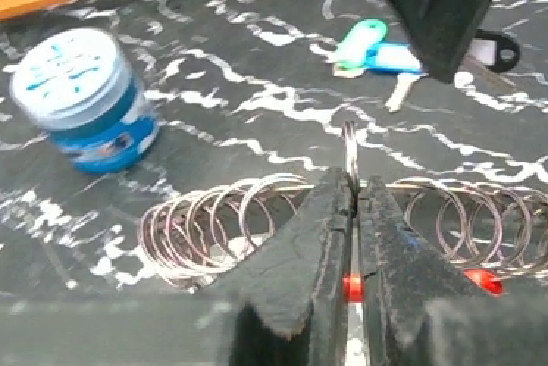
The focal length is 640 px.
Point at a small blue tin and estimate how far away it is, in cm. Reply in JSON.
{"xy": [75, 88], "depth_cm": 36.3}
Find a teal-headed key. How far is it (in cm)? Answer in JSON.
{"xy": [365, 36], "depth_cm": 45.0}
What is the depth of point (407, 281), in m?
0.082
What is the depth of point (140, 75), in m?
0.459
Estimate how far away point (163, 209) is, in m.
0.383
